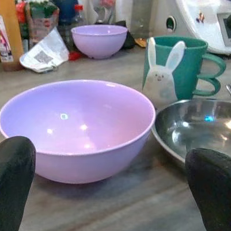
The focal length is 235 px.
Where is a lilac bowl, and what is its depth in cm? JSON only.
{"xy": [75, 127], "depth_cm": 27.0}
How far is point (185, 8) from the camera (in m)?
0.530
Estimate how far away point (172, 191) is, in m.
0.215
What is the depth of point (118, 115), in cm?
25.2
